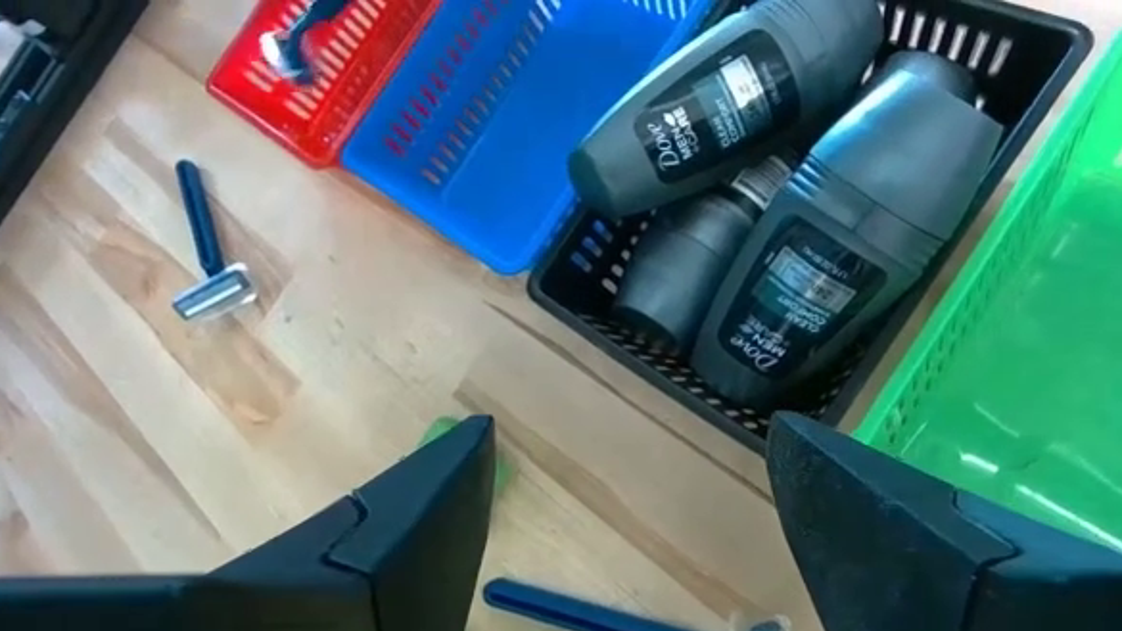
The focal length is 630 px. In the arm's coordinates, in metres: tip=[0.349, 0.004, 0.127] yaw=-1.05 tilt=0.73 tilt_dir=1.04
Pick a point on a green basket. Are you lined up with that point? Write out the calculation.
Green basket: pixel (1038, 403)
Spot straight below the gripper: (767, 481)
Gap right in the picture ~ 0.089 m
Gap up in the picture ~ 0.024 m
Picture right, in the arm's axes = (cos(yaw), sin(yaw)) = (cos(-1.05), sin(-1.05)) = (0.498, -0.867)
Picture up, in the arm's axes = (-sin(yaw), cos(yaw)) = (0.867, 0.498)
Move = gap right * picture right + gap up * picture up = 0.089 * (0.498, -0.867) + 0.024 * (0.867, 0.498) = (0.065, -0.065) m
New position = tip + move = (0.349, 0.004) + (0.065, -0.065) = (0.414, -0.061) m
Length of the move = sqrt(0.065**2 + (-0.065)**2) = 0.092 m
Lined up (within 0.02 m)? 0.092 >= 0.02, so no
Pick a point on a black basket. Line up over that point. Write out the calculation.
Black basket: pixel (1025, 75)
Spot straight below the gripper: (767, 481)
Gap right in the picture ~ 0.092 m
Gap up in the picture ~ 0.120 m
Picture right, in the arm's axes = (cos(yaw), sin(yaw)) = (cos(-1.05), sin(-1.05)) = (0.498, -0.867)
Picture up, in the arm's axes = (-sin(yaw), cos(yaw)) = (0.867, 0.498)
Move = gap right * picture right + gap up * picture up = 0.092 * (0.498, -0.867) + 0.120 * (0.867, 0.498) = (0.150, -0.020) m
New position = tip + move = (0.349, 0.004) + (0.150, -0.020) = (0.499, -0.016) m
Length of the move = sqrt(0.150**2 + (-0.020)**2) = 0.151 m
Lined up before the move (within 0.02 m)? 0.151 >= 0.02, so no
